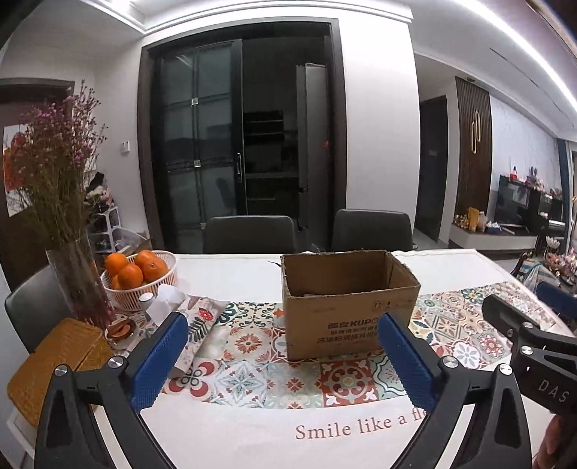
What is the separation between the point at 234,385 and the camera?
12.64 inches

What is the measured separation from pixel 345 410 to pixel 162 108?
6.733ft

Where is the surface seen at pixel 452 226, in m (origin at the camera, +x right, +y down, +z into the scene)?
(2.073, -0.134, 2.368)

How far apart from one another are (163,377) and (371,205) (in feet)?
5.53

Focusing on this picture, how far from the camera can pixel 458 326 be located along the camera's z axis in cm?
40.8

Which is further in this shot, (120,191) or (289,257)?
(120,191)

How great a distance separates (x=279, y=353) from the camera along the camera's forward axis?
1.299 ft

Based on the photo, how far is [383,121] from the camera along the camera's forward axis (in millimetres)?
1393

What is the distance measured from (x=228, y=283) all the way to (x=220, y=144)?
50.15 inches

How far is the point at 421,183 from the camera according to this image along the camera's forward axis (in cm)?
325.8

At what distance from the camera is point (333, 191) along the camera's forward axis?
170.2 cm

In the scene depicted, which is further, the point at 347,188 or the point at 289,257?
the point at 347,188

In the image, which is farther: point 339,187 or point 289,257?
point 339,187

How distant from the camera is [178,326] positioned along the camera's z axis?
0.321 ft

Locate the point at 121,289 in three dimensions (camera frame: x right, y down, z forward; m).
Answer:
(-0.420, 0.133, 0.455)

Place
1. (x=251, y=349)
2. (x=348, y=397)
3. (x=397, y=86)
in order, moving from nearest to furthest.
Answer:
(x=348, y=397)
(x=251, y=349)
(x=397, y=86)

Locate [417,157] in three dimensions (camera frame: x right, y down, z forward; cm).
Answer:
(96.7, -59.3, 147.1)

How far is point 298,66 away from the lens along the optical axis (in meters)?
1.49

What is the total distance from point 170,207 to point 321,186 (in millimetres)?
1239

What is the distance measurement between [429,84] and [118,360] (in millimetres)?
3930

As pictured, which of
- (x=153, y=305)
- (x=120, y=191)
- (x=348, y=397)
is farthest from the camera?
(x=120, y=191)

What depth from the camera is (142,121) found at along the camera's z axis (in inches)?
54.13

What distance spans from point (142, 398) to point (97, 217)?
77.80 inches
